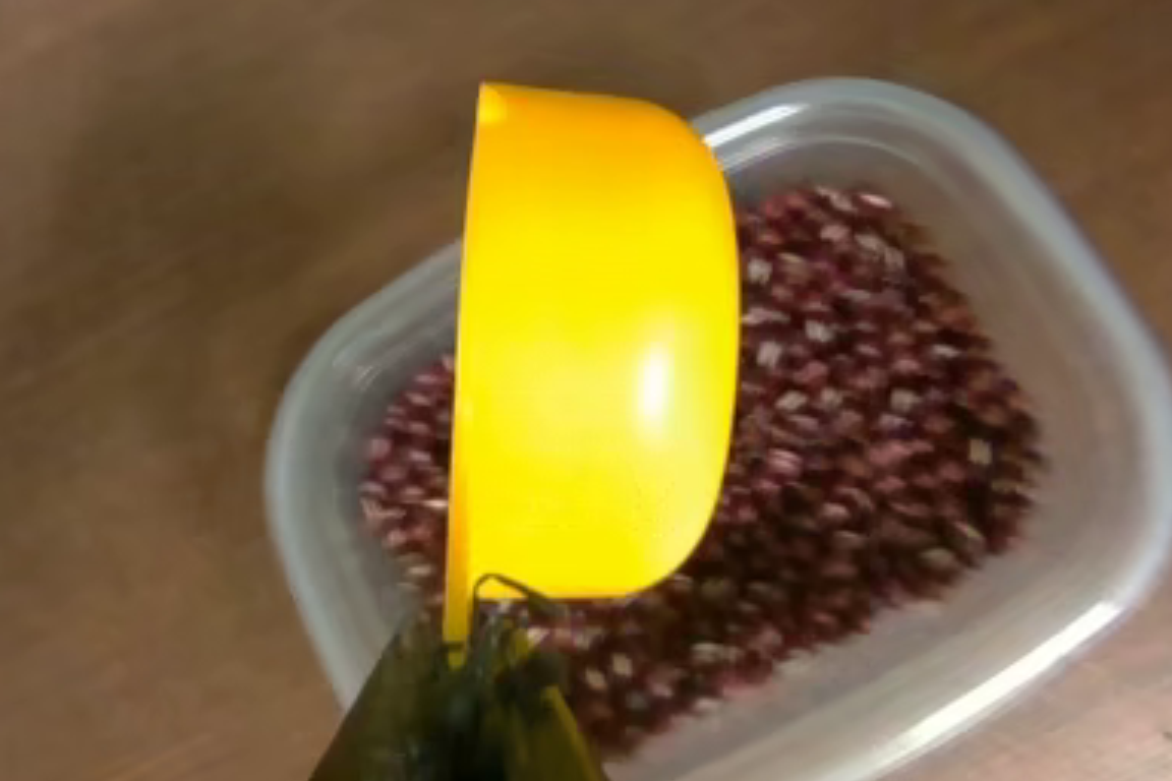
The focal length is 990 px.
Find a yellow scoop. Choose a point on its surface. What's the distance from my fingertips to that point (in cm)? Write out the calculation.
Where the fingertips would meet: at (468, 667), depth ≈ 9.5 cm
Yellow scoop: at (596, 276), depth ≈ 10.6 cm
Forward = object depth - fingertip depth = 10.6 - 9.5 = 1.1 cm
Right of the fingertips ≈ 1.4 cm
Down from the fingertips ≈ -3.8 cm
Total distance = sqrt(forward^2 + right^2 + down^2) = sqrt(1.1^2 + 1.4^2 + (-3.8)^2) = 4.2 cm
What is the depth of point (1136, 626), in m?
0.23
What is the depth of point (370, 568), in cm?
20.1
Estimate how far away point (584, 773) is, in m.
0.06
